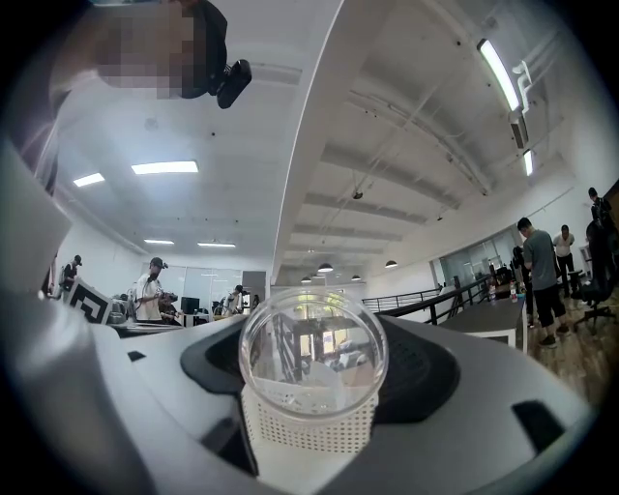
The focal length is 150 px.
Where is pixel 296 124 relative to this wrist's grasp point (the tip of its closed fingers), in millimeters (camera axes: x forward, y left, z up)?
(1784, 272, 1957)

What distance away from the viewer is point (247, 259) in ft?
17.32

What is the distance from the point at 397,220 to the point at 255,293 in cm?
574.3

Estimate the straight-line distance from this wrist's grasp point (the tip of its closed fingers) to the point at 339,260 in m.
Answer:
7.50

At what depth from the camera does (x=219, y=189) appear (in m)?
3.05

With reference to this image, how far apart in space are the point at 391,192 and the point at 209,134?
13.840 feet

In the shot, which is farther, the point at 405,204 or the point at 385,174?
the point at 405,204

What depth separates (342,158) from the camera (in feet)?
8.11

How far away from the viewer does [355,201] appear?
12.989 ft

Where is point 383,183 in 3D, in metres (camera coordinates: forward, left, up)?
(3.225, -1.675, 1.543)

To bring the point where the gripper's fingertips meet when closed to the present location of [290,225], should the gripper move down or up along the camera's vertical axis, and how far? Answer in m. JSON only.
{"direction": "up", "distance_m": 0.331}

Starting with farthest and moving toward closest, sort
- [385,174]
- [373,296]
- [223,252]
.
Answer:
[373,296] → [223,252] → [385,174]

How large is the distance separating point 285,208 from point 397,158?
100.03 inches

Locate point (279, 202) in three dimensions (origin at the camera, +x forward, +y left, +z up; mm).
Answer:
(3722, 929, 1162)

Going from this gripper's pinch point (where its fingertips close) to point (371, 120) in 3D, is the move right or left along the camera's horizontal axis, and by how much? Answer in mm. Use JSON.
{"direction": "right", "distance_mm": 897}

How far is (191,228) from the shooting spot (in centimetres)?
433.2

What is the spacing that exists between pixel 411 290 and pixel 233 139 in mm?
7394

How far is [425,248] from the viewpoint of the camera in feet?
16.16

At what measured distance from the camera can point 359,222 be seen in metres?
4.91

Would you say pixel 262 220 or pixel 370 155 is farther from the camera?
pixel 262 220

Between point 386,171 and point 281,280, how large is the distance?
647.4 cm

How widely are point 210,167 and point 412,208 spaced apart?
562.5 cm

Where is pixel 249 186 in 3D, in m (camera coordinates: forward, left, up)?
(3.088, 1.504, 1.397)

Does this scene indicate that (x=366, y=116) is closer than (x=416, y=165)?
Yes

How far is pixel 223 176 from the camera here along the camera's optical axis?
107.07 inches

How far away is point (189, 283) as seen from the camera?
4.37m

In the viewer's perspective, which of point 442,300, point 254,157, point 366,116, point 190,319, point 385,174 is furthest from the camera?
point 190,319
